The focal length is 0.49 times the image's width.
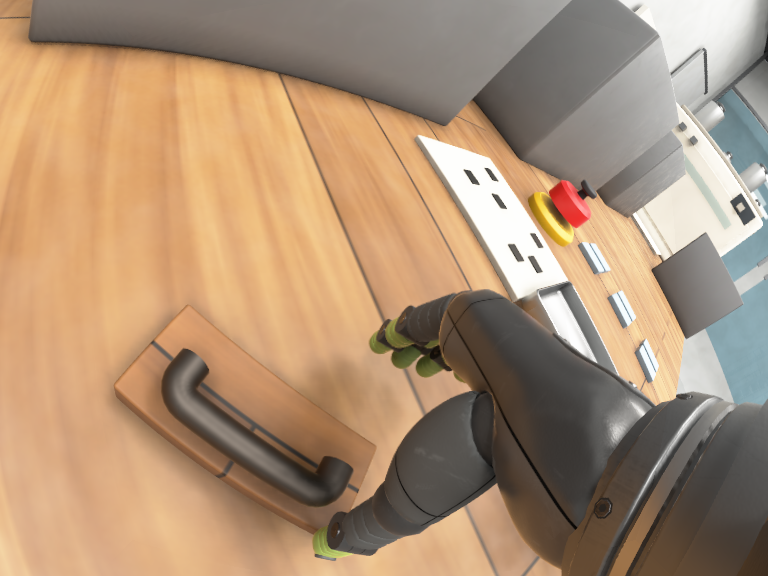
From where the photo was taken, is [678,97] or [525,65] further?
[678,97]

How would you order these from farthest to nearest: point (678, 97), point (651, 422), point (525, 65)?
point (678, 97), point (525, 65), point (651, 422)

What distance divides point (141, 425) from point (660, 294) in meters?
1.765

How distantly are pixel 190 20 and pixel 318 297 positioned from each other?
31.0 cm

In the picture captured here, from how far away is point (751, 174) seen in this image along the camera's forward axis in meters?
1.787

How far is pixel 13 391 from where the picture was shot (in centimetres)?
10.9

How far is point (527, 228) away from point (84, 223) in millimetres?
551

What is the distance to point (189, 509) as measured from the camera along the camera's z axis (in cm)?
13.9

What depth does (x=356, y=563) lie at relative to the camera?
6.62 inches

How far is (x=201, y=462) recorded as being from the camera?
0.145m

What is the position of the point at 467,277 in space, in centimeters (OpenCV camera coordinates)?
(8.7, -1.1, 38.1)

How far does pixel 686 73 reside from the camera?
2492mm

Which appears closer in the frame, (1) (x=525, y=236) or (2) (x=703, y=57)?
(1) (x=525, y=236)

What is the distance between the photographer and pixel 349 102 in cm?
44.1

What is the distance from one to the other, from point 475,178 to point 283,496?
47.6cm

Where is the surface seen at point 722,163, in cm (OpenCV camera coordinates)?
(237.1, -87.2, 174.0)

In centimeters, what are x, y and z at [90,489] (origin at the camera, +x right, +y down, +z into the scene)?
(-13.3, 9.1, 11.4)

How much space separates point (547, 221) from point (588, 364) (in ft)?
1.967

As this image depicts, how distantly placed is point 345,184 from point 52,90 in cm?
28.7

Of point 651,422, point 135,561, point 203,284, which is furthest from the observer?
point 203,284

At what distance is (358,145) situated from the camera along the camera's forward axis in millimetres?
393

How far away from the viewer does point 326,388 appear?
8.70 inches

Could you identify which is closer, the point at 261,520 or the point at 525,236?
the point at 261,520
